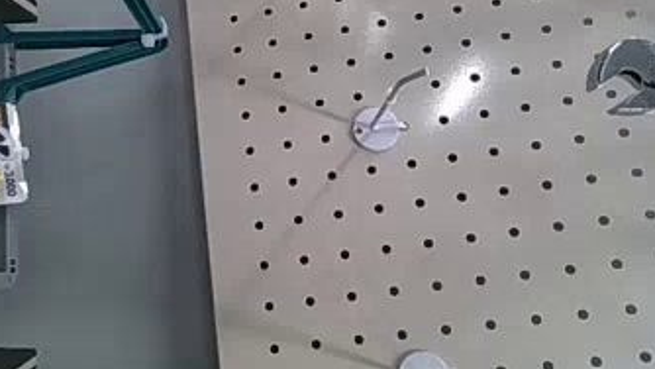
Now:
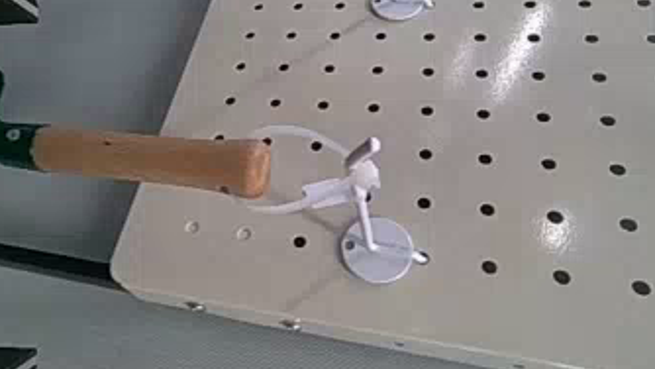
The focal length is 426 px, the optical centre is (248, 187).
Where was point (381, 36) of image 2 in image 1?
[372, 169]
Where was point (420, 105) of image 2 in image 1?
[422, 238]
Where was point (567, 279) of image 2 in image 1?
[552, 367]
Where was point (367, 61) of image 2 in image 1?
[368, 200]
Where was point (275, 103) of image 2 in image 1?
[304, 260]
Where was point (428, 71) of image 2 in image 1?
[420, 202]
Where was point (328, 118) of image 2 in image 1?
[353, 267]
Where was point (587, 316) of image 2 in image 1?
out of view
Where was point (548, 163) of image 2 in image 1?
[524, 275]
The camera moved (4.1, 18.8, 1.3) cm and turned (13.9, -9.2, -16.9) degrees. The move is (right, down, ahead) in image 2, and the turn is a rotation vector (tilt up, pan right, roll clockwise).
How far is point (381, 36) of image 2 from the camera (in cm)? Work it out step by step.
In image 1: (372, 169)
Lens distortion: small
Corrected for the turn = (372, 169) rotated by (-13.9, 9.2, 16.9) degrees = (439, 326)
Disparity in y = 326 − 36 = 290 px
Pixels from centre = 326 − 187 = 139 px
Depth = (focal length × move down − pixels from centre × move ahead) ÷ disparity = (426 × 18.8 − 139 × 1.3) ÷ 290 = (8008.8 − 180.7) ÷ 290 = 7828.1 ÷ 290 = 27.0 cm
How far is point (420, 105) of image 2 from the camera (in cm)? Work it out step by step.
In image 1: (422, 238)
Lens distortion: small
Corrected for the turn = (422, 238) rotated by (-13.9, 9.2, 16.9) degrees = (482, 426)
Disparity in y = 426 − 105 = 321 px
Pixels from centre = 426 − 187 = 239 px
Depth = (focal length × move down − pixels from centre × move ahead) ÷ disparity = (426 × 18.8 − 239 × 1.3) ÷ 321 = (8008.8 − 310.7) ÷ 321 = 7698.1 ÷ 321 = 24.0 cm
